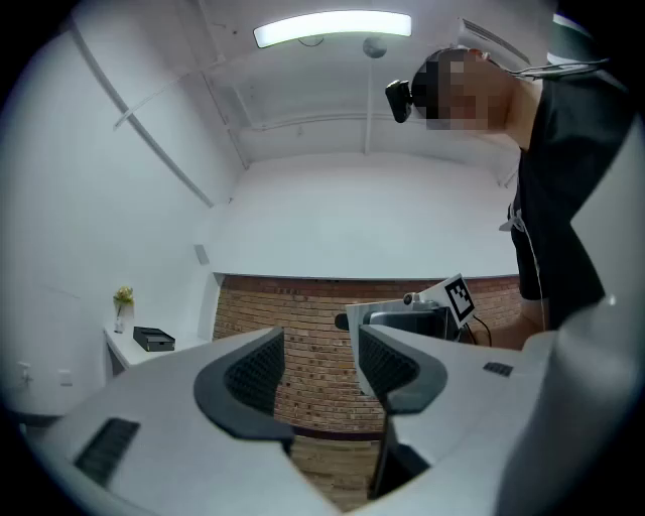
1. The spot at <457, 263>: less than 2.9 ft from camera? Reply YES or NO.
NO
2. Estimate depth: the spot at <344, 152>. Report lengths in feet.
5.9 ft
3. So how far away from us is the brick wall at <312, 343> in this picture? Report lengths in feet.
3.8 ft
